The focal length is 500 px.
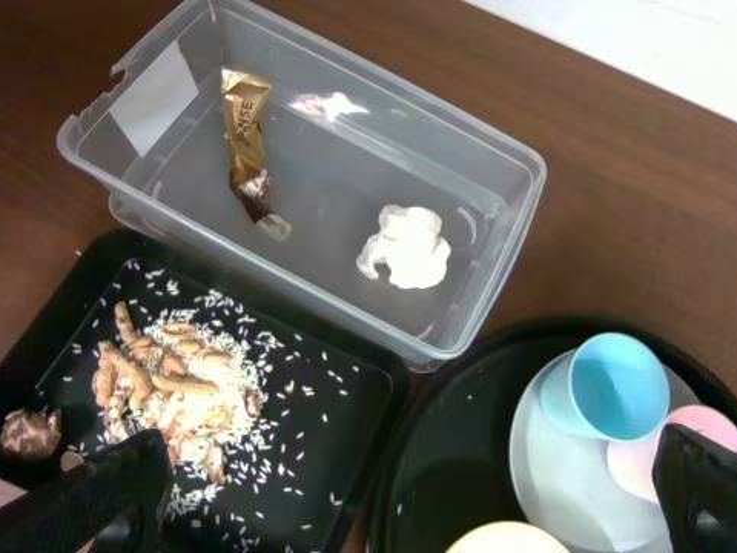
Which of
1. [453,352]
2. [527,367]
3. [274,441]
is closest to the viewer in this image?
[453,352]

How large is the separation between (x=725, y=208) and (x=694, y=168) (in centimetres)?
5.5

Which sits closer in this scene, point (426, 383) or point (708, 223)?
point (426, 383)

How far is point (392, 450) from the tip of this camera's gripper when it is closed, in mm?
316

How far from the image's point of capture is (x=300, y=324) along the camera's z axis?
1.407ft

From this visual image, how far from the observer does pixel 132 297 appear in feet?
1.403

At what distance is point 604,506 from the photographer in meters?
0.396

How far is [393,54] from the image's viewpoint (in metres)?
0.539

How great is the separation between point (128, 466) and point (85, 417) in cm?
36.2

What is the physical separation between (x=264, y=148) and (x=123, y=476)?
0.428 meters

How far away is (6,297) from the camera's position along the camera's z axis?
0.424 m

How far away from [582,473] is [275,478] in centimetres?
25.2

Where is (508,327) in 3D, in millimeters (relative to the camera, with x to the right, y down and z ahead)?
(124, 45, 431)

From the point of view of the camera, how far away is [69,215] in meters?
0.451

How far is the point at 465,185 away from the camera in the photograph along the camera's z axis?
474mm

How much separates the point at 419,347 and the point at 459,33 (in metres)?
0.403

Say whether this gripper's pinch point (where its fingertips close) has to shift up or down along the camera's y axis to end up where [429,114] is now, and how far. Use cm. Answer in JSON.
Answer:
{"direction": "up", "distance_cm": 16.7}

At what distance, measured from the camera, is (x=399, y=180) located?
18.87 inches

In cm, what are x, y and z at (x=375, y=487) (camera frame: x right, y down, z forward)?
(0.6, 16.4, 38.8)

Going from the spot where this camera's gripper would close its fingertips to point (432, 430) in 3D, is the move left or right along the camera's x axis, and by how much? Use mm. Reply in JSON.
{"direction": "right", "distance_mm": 45}

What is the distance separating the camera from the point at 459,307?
0.439 meters

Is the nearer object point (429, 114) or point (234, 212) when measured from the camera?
point (429, 114)

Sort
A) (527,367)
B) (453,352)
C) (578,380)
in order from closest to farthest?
(453,352)
(578,380)
(527,367)

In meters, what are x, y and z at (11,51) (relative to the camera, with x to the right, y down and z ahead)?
(-0.334, -0.212, 0.501)

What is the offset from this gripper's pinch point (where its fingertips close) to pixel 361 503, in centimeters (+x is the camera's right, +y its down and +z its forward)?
(-1.3, 14.0, 29.0)

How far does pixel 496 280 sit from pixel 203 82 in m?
0.321
